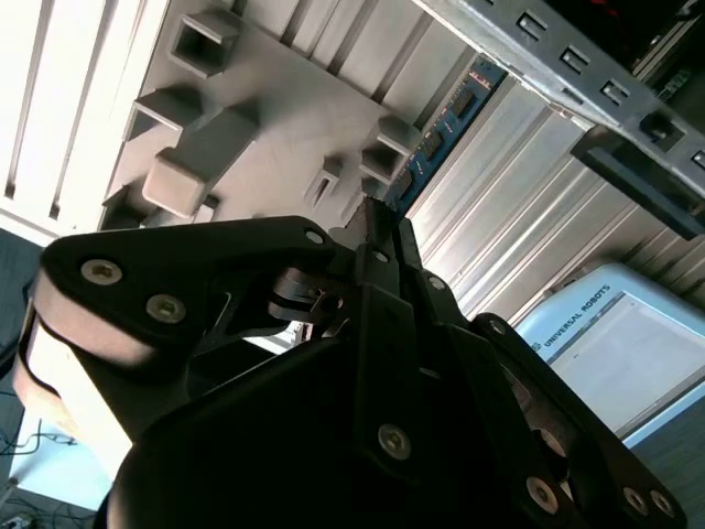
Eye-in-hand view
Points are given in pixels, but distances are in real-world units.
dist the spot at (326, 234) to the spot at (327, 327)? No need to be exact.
0.03m.
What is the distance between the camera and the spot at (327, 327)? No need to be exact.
0.11m.
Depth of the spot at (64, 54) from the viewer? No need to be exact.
0.33m.
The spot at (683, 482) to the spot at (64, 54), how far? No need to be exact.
2.72m.
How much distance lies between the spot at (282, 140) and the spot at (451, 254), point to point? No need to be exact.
0.18m.
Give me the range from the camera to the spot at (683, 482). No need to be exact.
2.02m.
